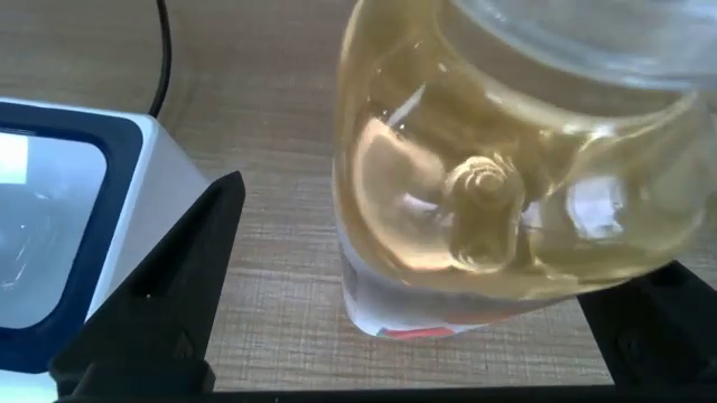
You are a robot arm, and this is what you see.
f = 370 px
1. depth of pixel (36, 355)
107 millimeters
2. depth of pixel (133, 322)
69 millimeters
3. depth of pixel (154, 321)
70 millimeters
